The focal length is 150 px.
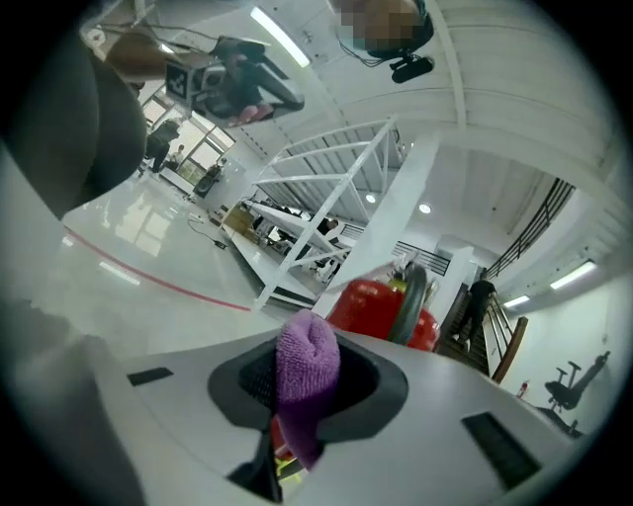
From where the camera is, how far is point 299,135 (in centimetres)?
303.9

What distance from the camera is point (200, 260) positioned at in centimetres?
85.6

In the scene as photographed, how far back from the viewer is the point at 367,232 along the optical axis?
3.761ft

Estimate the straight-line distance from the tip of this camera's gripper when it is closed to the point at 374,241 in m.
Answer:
1.12

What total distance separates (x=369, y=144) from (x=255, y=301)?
53.35 inches

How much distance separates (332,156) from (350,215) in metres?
0.64

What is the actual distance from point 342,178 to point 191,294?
1041 mm

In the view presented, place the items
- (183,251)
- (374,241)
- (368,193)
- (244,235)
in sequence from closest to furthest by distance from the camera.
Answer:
(183,251) → (374,241) → (368,193) → (244,235)

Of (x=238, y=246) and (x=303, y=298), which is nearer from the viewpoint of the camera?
(x=303, y=298)

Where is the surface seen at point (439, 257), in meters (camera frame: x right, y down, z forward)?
(5.034, 0.115, 4.991)

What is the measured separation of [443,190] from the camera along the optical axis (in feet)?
13.51

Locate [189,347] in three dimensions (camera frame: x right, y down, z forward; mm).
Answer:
(-343, 255, 299)

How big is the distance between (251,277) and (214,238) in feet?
2.74

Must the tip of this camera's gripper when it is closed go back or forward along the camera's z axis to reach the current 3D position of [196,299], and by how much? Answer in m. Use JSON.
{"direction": "forward", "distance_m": 0.399}

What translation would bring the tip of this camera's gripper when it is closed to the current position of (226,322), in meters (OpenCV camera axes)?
(-0.344, 0.221, 0.415)

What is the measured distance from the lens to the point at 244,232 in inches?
88.21

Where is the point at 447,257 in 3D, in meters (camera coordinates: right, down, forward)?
(5.285, 0.114, 4.791)

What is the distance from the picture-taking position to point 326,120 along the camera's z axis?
7.358 ft

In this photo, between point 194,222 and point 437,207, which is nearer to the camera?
point 194,222

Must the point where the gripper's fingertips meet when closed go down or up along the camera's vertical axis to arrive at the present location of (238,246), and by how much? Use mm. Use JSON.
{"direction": "up", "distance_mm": 128}

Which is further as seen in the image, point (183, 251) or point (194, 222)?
point (194, 222)

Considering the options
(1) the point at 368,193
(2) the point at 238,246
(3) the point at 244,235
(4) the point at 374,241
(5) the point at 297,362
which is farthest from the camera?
(3) the point at 244,235

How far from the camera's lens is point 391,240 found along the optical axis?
1.13 metres

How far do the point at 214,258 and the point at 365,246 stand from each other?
119.5 centimetres

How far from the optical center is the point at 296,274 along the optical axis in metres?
1.61

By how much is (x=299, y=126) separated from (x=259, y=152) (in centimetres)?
236.1

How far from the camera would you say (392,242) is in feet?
3.72
